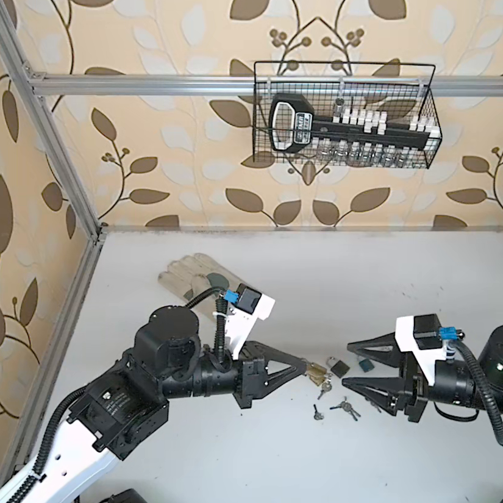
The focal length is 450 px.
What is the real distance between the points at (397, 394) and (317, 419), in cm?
39.5
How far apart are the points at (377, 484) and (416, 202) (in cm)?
71.5
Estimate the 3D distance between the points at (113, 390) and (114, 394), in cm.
0.6
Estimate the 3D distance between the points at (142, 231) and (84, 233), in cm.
16.8
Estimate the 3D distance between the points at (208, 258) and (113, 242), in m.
0.281
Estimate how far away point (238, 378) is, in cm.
56.1
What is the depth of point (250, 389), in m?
0.542
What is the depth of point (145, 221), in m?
1.266
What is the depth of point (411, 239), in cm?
122.9
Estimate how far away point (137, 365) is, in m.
0.513
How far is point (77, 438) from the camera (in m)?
0.468
